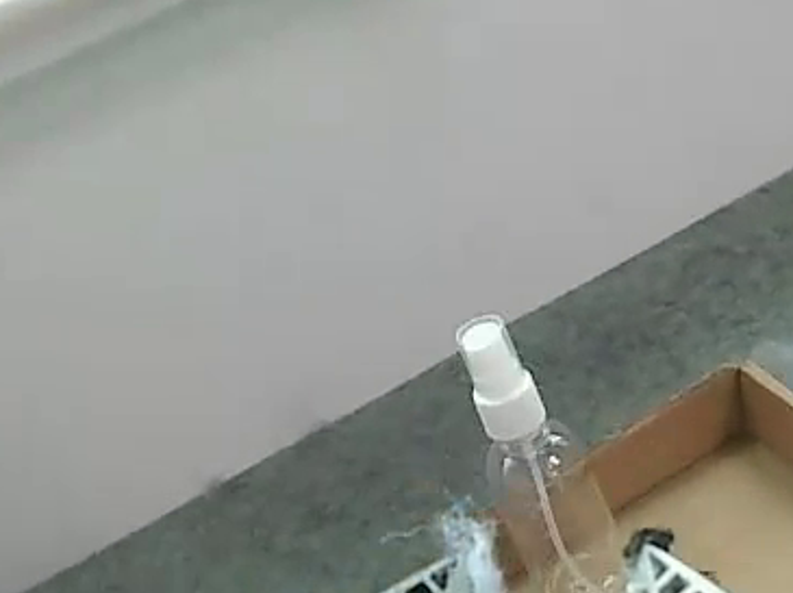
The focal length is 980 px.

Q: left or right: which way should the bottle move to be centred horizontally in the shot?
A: left
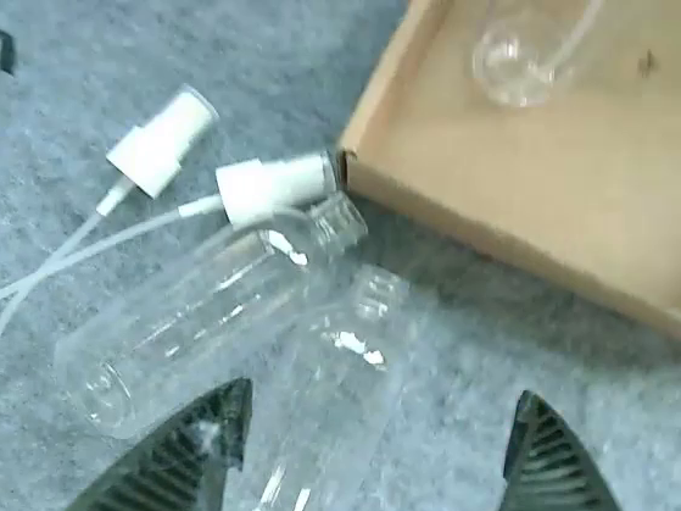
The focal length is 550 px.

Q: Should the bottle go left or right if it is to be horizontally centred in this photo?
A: right
